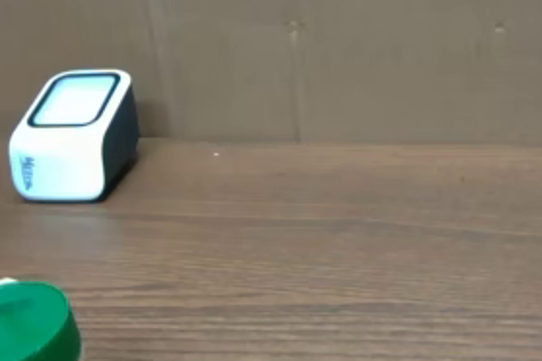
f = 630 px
Q: Is the white barcode scanner skinnier than 5 centimeters? Answer yes or no.
A: No
Q: Seen from the camera, does the white barcode scanner have to move closer or farther to get over to the green-lidded jar?
A: closer
Q: To get the green-lidded jar onto the white barcode scanner, is the required image direction down or up?
A: up
